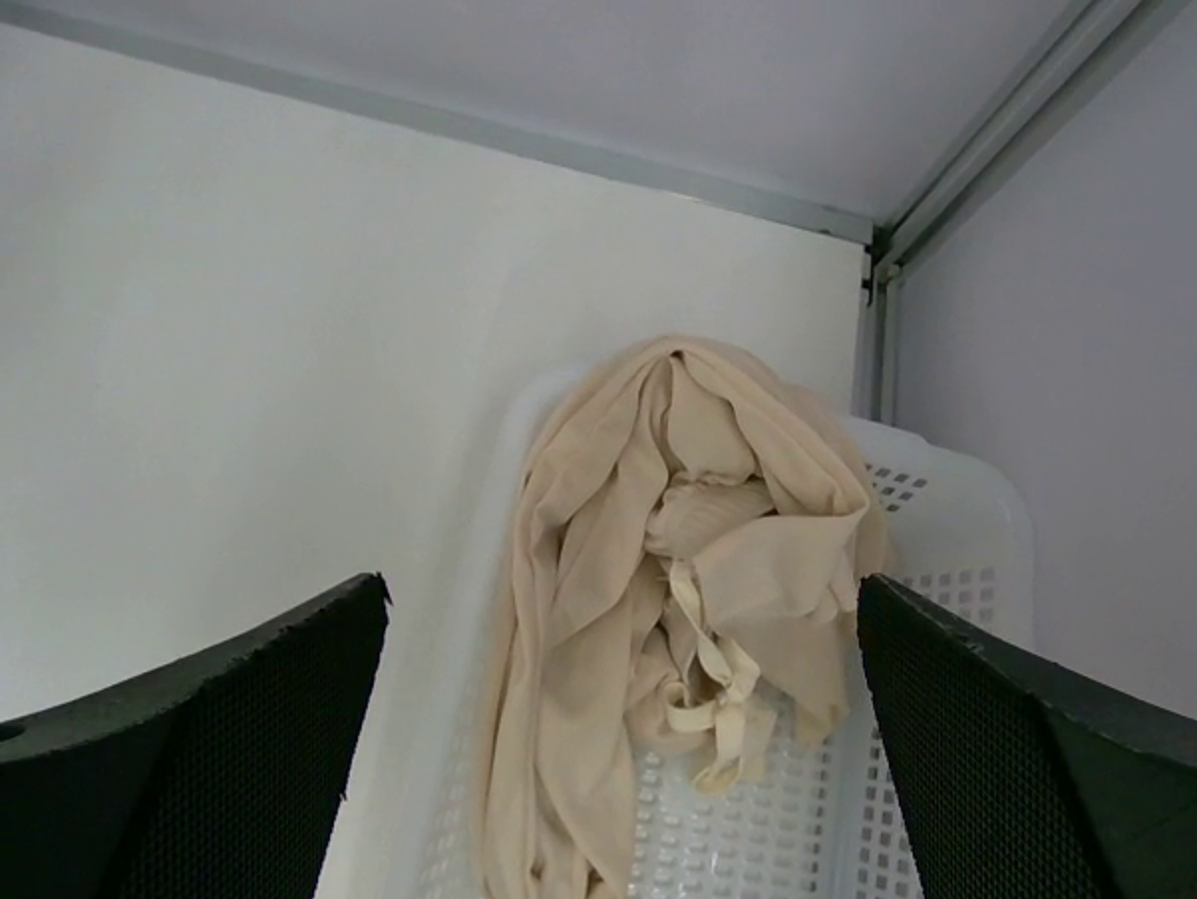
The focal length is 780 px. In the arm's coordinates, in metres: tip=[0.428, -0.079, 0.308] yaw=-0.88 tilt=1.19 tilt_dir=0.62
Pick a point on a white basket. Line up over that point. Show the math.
White basket: pixel (792, 864)
Spot straight below the gripper: (532, 671)
Error right in the picture ~ 0.149 m
Error up in the picture ~ -0.092 m
Picture right, in the arm's axes = (cos(yaw), sin(yaw)) = (cos(-0.88), sin(-0.88)) = (0.637, -0.771)
Picture up, in the arm's axes = (-sin(yaw), cos(yaw)) = (0.771, 0.637)
Move = error right * picture right + error up * picture up = 0.149 * (0.637, -0.771) + (-0.092) * (0.771, 0.637) = (0.024, -0.173) m
Target = tip + move = (0.428, -0.079) + (0.024, -0.173) = (0.452, -0.252) m
Distance to move = sqrt(0.024**2 + (-0.173)**2) = 0.175 m
Lined up before the move (within 0.02 m)? 0.175 >= 0.02, so no
